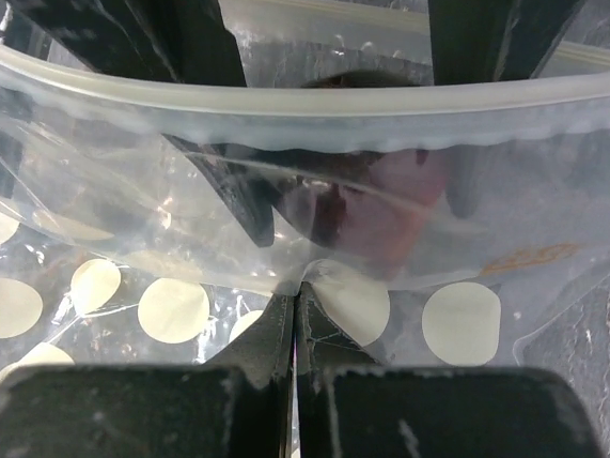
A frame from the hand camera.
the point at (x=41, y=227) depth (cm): 18
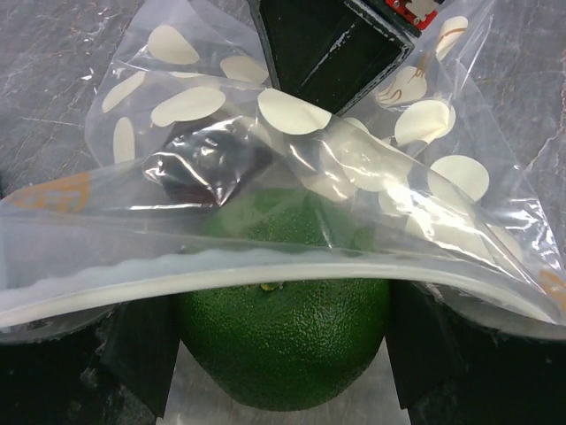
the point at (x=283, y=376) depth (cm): 10
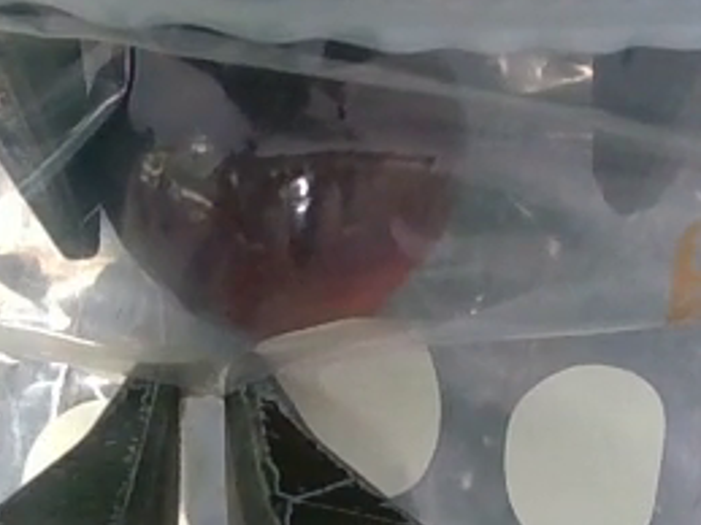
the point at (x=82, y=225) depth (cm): 14
